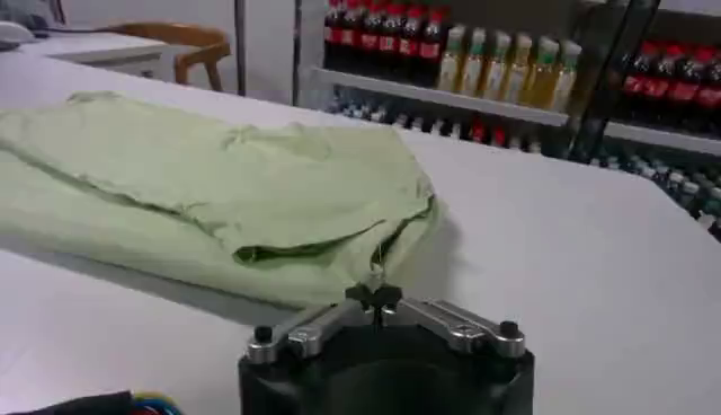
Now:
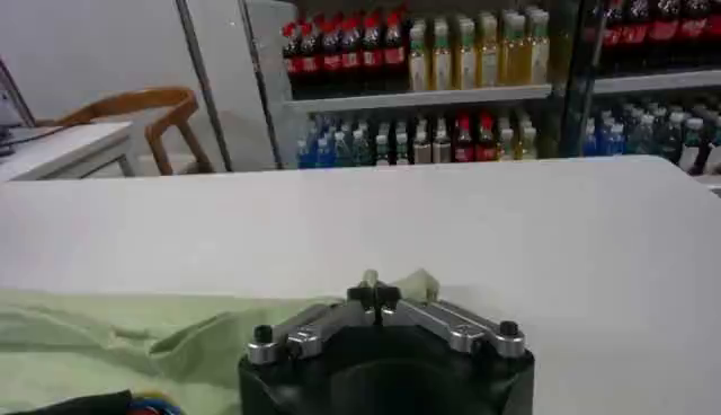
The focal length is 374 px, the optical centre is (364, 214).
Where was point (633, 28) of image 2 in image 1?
[656, 82]
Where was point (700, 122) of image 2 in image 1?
[696, 187]
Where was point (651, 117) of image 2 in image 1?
[653, 171]
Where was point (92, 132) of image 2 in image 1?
[126, 41]
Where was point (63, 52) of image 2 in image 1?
out of view
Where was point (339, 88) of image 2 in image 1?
[369, 68]
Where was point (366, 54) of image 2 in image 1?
[403, 42]
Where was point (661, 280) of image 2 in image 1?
[618, 256]
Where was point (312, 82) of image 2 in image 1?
[346, 56]
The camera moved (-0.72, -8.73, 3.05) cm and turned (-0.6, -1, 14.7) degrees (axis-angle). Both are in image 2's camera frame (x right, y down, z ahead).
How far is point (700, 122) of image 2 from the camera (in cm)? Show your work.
In image 1: (696, 187)
Lens distortion: small
With the camera's turn undone = (696, 187) rotated by (0.6, 1, -14.7) degrees = (690, 97)
Parallax in y = 97 − 122 = -25 px
Pixels from centre = 97 − 214 = -117 px
Depth = (focal length × move down − pixels from centre × move ahead) / parallax = (374 × (-8.73) − (-117) × 3.05) / (-25) = (-3265.02 − (-356.85)) / (-25) = -2908.17 / (-25) = 116.3 cm
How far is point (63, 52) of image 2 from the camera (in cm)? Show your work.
In image 1: out of view, so can't triangulate
Depth by eye ≈ 199.0 cm
